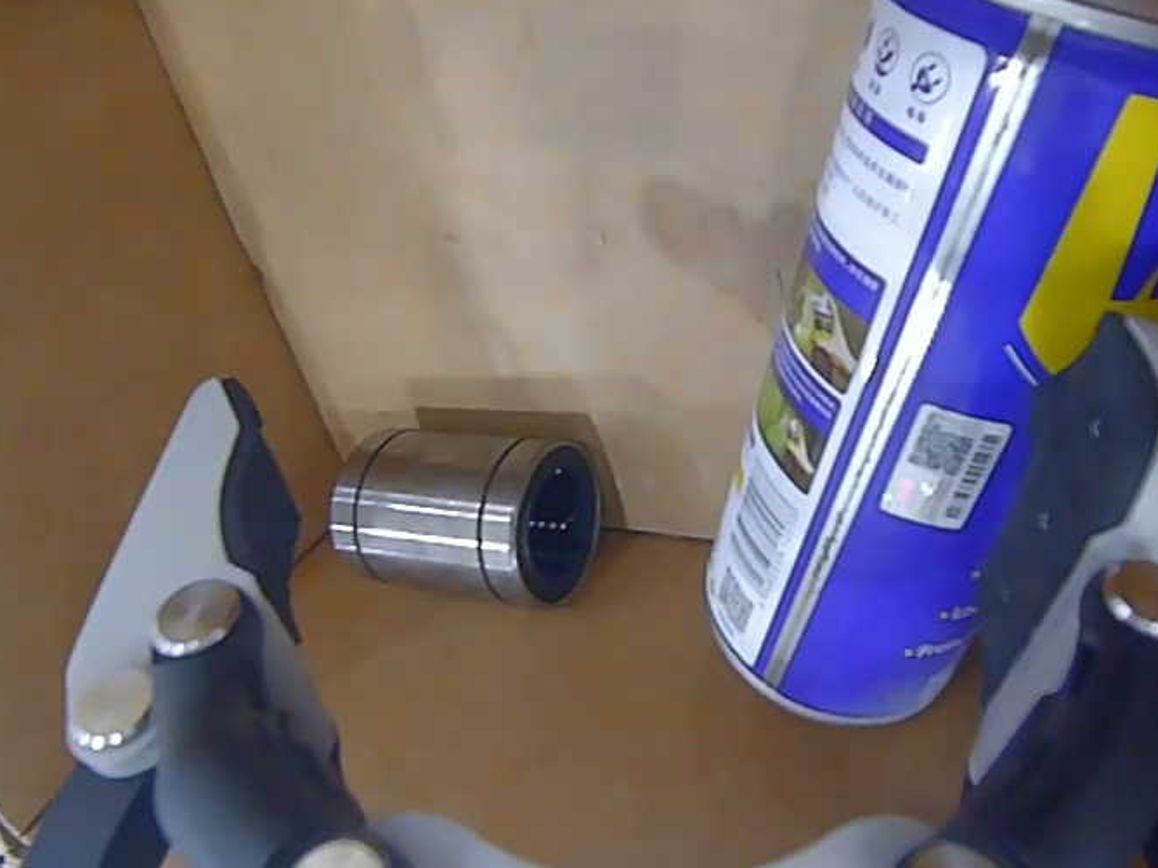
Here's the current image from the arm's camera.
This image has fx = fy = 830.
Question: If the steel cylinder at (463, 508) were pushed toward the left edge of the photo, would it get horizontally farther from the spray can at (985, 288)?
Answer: Yes.

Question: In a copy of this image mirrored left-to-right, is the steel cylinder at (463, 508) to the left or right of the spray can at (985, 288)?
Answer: Right.

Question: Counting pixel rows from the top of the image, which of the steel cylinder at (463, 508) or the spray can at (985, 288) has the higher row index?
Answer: The steel cylinder.

